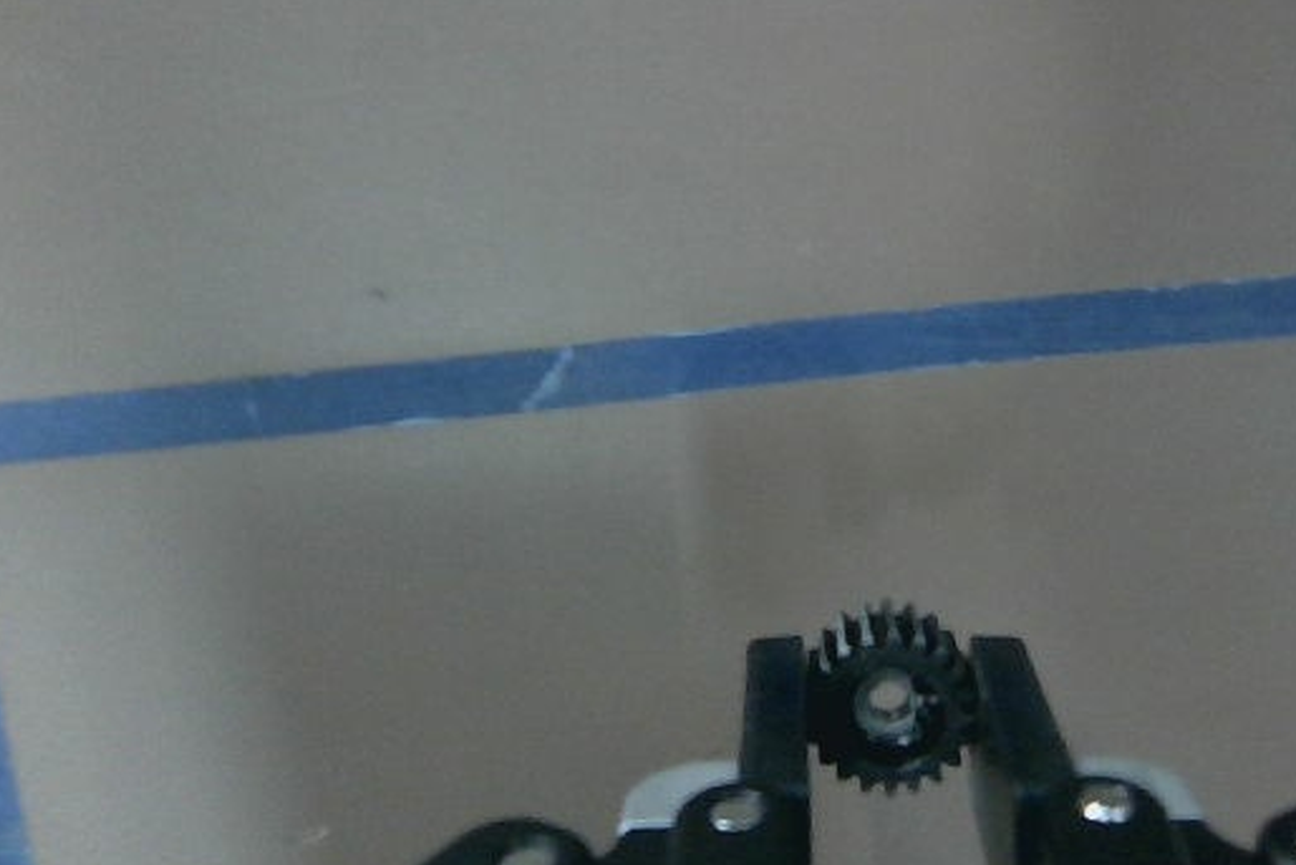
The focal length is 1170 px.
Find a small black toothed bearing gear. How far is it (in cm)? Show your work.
Pixel: (891, 677)
Opposite edges: (891, 606), (891, 790)
Span in pixels = 790 - 606 = 184 px
Real span: about 2.2 cm
Depth = focal length * real span / span in pixels = 1170 * 2.2 / 184 = 14.0 cm
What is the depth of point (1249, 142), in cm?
18.8
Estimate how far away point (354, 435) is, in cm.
18.9
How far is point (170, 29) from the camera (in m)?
0.18
